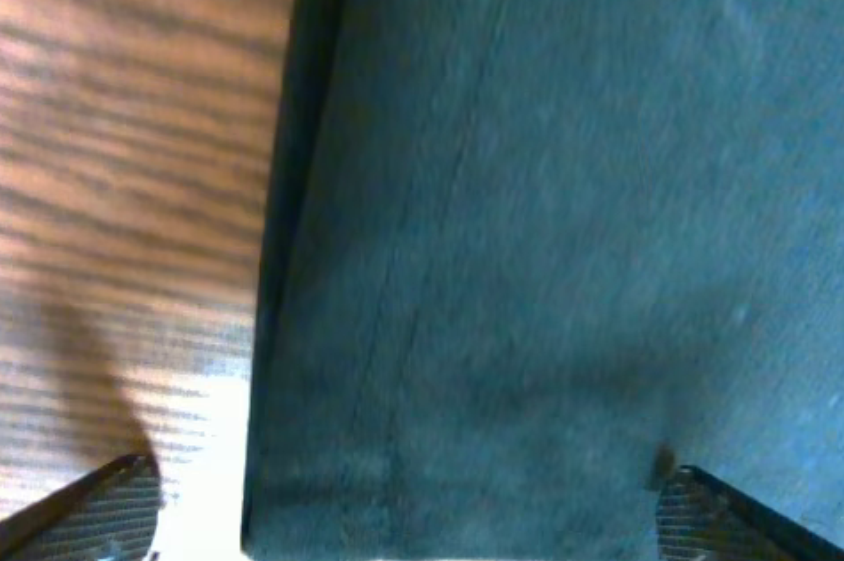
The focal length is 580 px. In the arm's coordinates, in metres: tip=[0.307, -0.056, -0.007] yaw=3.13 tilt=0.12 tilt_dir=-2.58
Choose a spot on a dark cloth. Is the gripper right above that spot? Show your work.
Dark cloth: at (629, 252)
Where the gripper would land: (402, 459)
Gap right in the image ≈ 0.035 m
Gap up in the image ≈ 0.038 m
Image right, in the arm's axes = (cos(yaw), sin(yaw)) = (cos(3.13), sin(3.13)) = (-1.000, 0.012)
Image up, in the arm's axes = (-sin(yaw), cos(yaw)) = (-0.012, -1.000)
Move = gap right · image right + gap up · image up = 0.035 · (-1.000, 0.012) + 0.038 · (-0.012, -1.000) = (-0.035, -0.038) m
Goal = tip + move = (0.307, -0.056) + (-0.035, -0.038) = (0.272, -0.094) m
Length of the move = √((-0.035)² + (-0.038)²) = 0.052 m
Lined up (within 0.02 m)? 0.052 ≥ 0.02, so no
